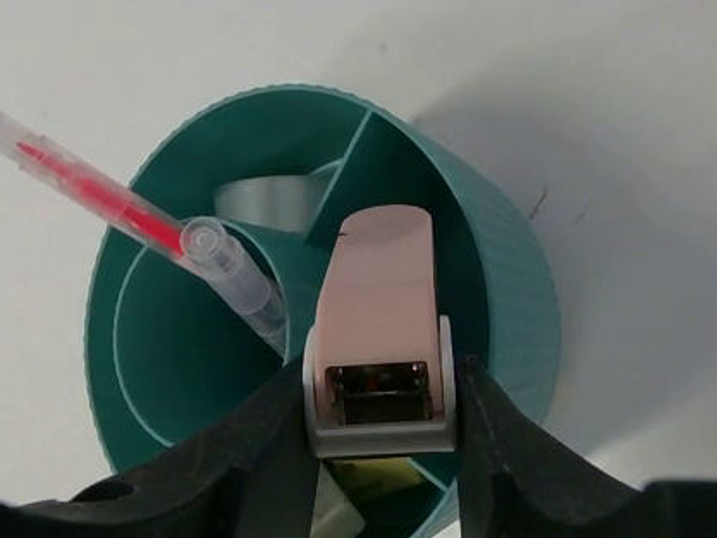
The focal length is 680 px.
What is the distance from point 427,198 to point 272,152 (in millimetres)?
62

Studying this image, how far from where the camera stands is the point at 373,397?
126 mm

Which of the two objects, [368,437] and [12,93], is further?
[12,93]

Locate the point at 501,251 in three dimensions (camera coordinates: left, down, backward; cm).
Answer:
(-3.8, -0.5, -17.7)

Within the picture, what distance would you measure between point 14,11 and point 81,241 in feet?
0.55

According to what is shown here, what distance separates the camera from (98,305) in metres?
0.24

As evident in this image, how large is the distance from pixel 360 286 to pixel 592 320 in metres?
0.13

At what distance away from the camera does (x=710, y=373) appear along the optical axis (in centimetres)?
21.8

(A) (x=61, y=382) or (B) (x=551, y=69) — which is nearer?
(B) (x=551, y=69)

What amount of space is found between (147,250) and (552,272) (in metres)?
0.14

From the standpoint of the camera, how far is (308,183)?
9.05 inches

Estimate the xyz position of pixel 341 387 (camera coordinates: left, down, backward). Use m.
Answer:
(0.003, 0.022, -0.127)

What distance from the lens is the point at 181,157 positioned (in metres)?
0.23

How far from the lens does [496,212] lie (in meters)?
0.19

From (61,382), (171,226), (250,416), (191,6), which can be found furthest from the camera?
(61,382)

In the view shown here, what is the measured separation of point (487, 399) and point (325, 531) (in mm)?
114

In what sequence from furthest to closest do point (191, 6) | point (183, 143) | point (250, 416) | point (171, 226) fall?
1. point (191, 6)
2. point (183, 143)
3. point (171, 226)
4. point (250, 416)

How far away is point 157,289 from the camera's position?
0.20 meters

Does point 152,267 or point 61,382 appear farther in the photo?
point 61,382

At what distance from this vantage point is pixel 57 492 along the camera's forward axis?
378 mm

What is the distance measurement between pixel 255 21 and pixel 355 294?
24.2 cm

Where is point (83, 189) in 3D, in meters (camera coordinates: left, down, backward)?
(0.066, -0.019, -0.168)

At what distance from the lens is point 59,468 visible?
379 mm
